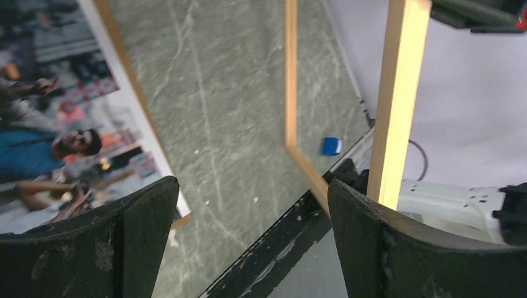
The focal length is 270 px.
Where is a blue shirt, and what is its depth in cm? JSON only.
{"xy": [28, 159], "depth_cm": 34.7}
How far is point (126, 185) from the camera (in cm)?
41.3
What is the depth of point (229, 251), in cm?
52.1
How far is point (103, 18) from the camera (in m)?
0.40
